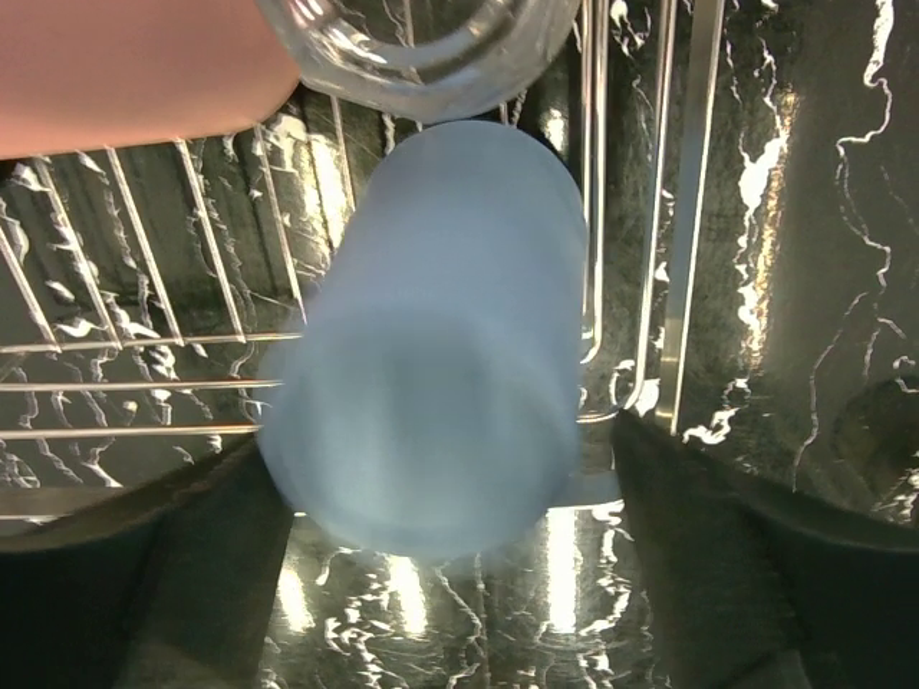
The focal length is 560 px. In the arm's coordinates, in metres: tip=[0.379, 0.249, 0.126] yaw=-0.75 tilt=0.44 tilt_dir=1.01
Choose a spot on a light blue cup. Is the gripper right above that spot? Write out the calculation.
Light blue cup: at (420, 429)
Going straight down, the gripper lands at: (458, 423)
Offset right in the image ≈ -0.002 m
Offset up in the image ≈ 0.027 m
Image right, in the arm's axes = (cos(yaw), sin(yaw)) = (cos(-0.75), sin(-0.75)) = (0.732, -0.682)
Image up, in the arm's axes = (-sin(yaw), cos(yaw)) = (0.682, 0.732)
Move = offset right × image right + offset up × image up = -0.002 × (0.732, -0.682) + 0.027 × (0.682, 0.732) = (0.017, 0.021) m
Target = tip + move = (0.379, 0.249) + (0.017, 0.021) = (0.396, 0.270) m
Distance to move = √(0.017² + 0.021²) = 0.027 m
Lined up (within 0.02 m)? 0.027 ≥ 0.02, so no
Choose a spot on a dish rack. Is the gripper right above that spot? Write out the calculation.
Dish rack: at (39, 175)
Going straight down, the gripper lands at: (458, 423)
Offset right in the image ≈ -0.194 m
Offset up in the image ≈ 0.049 m
Image right, in the arm's axes = (cos(yaw), sin(yaw)) = (cos(-0.75), sin(-0.75)) = (0.732, -0.682)
Image up, in the arm's axes = (-sin(yaw), cos(yaw)) = (0.682, 0.732)
Move = offset right × image right + offset up × image up = -0.194 × (0.732, -0.682) + 0.049 × (0.682, 0.732) = (-0.109, 0.168) m
Target = tip + move = (0.379, 0.249) + (-0.109, 0.168) = (0.270, 0.417) m
Distance to move = √((-0.109)² + 0.168²) = 0.200 m
Lined up (within 0.02 m)? 0.200 ≥ 0.02, so no
